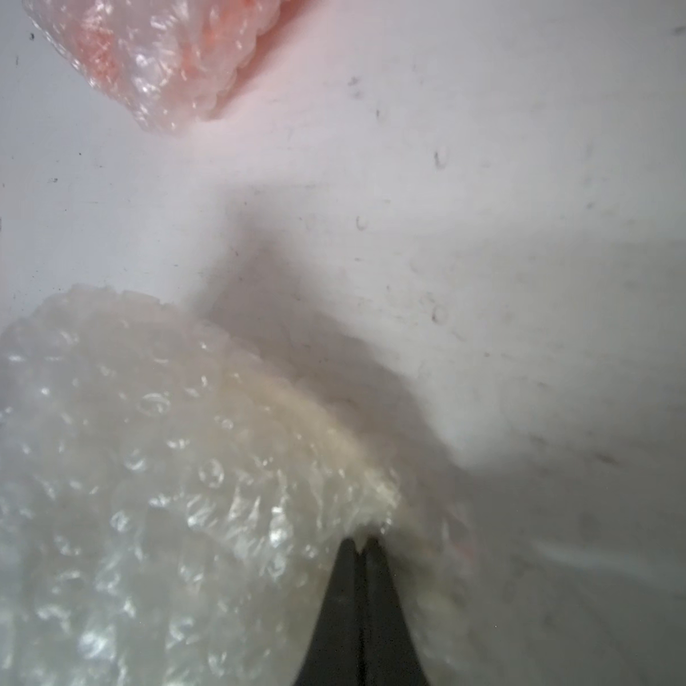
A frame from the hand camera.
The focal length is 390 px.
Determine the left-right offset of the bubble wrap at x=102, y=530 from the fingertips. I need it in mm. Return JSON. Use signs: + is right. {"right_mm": -57}
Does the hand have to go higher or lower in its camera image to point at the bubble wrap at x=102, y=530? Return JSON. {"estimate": "up"}
